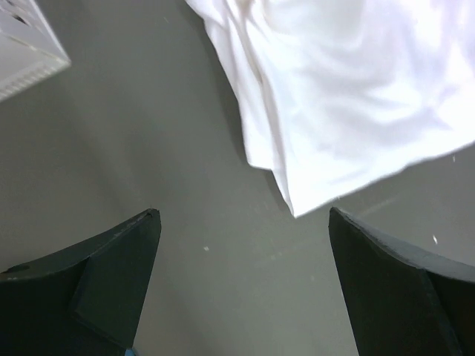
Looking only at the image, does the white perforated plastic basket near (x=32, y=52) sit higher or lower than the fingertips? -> In the image, the white perforated plastic basket near (x=32, y=52) appears higher than the fingertips.
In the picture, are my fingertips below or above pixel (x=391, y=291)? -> In the picture, the fingertips are above pixel (x=391, y=291).
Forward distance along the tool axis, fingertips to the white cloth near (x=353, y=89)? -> Roughly 14.6 cm.
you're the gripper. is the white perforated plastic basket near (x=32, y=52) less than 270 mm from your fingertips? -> Yes
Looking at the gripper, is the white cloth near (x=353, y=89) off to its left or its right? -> I'm going with right.
